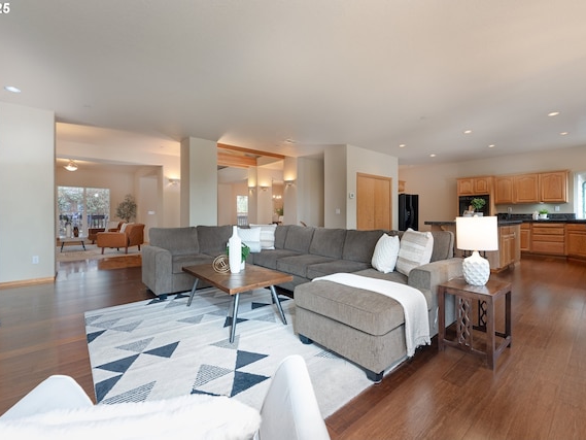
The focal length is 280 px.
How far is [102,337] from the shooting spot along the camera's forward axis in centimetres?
234

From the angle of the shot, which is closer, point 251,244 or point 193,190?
point 251,244

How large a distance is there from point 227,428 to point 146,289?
3969 mm

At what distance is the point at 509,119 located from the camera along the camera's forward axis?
4.64 metres

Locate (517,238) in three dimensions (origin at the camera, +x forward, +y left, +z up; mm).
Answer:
(5539, -4456, -368)

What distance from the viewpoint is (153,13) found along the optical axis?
2.19m

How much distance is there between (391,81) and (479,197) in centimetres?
607

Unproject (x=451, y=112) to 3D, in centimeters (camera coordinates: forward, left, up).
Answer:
(434, -247, 166)

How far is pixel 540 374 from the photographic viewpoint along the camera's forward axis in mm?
1792

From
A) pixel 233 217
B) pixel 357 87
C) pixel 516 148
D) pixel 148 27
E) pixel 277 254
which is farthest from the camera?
pixel 233 217

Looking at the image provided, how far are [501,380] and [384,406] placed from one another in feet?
2.71

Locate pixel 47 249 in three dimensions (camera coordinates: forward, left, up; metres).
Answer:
(4.34, 3.82, -0.47)

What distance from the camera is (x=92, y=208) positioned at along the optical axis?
33.1ft

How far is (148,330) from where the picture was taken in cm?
246

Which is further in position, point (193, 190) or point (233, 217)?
point (233, 217)

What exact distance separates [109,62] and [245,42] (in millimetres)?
1492

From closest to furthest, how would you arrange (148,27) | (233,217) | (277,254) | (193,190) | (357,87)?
(148,27) < (357,87) < (277,254) < (193,190) < (233,217)

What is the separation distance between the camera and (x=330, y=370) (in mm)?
1827

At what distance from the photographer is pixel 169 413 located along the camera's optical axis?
416 millimetres

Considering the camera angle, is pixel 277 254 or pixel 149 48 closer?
pixel 149 48

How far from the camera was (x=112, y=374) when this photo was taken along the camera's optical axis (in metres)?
1.80

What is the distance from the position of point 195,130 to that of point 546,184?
27.0ft

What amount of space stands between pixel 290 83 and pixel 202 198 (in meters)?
3.33
